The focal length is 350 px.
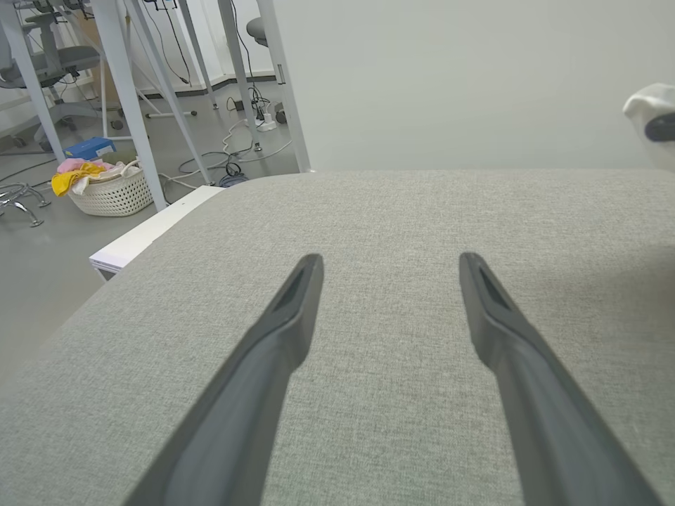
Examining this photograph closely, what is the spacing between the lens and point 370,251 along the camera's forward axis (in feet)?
0.953

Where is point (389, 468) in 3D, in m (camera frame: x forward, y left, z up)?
(0.167, -0.026, -0.106)

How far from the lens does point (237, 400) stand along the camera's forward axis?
65 mm

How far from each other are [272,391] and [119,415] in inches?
8.16

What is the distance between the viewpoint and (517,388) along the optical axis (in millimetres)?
65

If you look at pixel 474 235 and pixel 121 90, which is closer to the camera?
pixel 474 235

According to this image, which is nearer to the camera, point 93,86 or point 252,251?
point 252,251

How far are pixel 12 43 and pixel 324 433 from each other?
1.744 m

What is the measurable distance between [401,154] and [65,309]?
0.940 m

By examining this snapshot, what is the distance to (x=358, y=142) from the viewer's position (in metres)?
0.680

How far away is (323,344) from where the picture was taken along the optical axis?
8.97 inches

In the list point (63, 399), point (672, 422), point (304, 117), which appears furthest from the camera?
point (304, 117)

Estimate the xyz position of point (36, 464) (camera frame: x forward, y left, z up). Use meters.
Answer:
(0.212, 0.176, -0.124)

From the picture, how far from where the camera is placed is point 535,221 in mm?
283

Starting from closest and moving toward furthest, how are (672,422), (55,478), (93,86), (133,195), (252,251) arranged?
1. (672,422)
2. (55,478)
3. (252,251)
4. (133,195)
5. (93,86)

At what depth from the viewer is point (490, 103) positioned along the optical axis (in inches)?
21.69

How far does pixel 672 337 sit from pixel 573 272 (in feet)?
0.226

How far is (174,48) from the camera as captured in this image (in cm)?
229.3

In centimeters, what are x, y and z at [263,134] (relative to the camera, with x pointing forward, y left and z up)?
(185.1, 39.1, 63.5)

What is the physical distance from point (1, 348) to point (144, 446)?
3.220ft

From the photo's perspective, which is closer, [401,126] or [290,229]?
[290,229]

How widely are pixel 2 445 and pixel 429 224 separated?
340mm

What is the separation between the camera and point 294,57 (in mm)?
617
